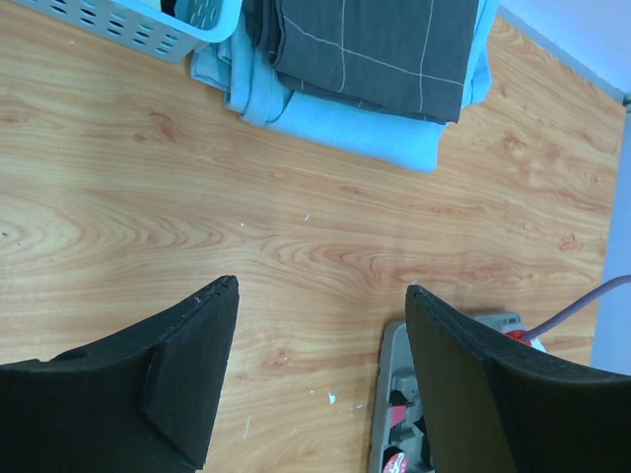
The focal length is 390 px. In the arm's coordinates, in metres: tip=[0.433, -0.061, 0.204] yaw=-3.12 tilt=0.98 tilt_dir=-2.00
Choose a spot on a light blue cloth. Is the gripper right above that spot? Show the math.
Light blue cloth: pixel (231, 66)
Going straight down, the gripper lands at: (193, 254)
Error right in the picture ≈ 0.018 m
Error up in the picture ≈ 0.144 m
Picture right, in the arm's axes = (cos(yaw), sin(yaw)) = (cos(-3.12), sin(-3.12)) = (-1.000, -0.022)
Picture up, in the arm's axes = (-sin(yaw), cos(yaw)) = (0.022, -1.000)
Move = error right * picture right + error up * picture up = 0.018 * (-1.000, -0.022) + 0.144 * (0.022, -1.000) = (-0.015, -0.144) m
Target = tip + move = (0.433, -0.061) + (-0.015, -0.144) = (0.418, -0.205) m
Length of the move = sqrt((-0.015)^2 + (-0.144)^2) = 0.145 m
Lined up (within 0.02 m)? 0.145 >= 0.02, so no
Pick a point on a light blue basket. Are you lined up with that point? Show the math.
Light blue basket: pixel (130, 24)
Going straight down, the gripper lands at: (193, 254)
Error right in the picture ≈ -0.054 m
Error up in the picture ≈ 0.141 m
Picture right, in the arm's axes = (cos(yaw), sin(yaw)) = (cos(-3.12), sin(-3.12)) = (-1.000, -0.022)
Picture up, in the arm's axes = (-sin(yaw), cos(yaw)) = (0.022, -1.000)
Move = error right * picture right + error up * picture up = -0.054 * (-1.000, -0.022) + 0.141 * (0.022, -1.000) = (0.057, -0.140) m
Target = tip + move = (0.433, -0.061) + (0.057, -0.140) = (0.490, -0.201) m
Length of the move = sqrt(0.057^2 + (-0.140)^2) = 0.151 m
Lined up (within 0.02 m)? 0.151 >= 0.02, so no
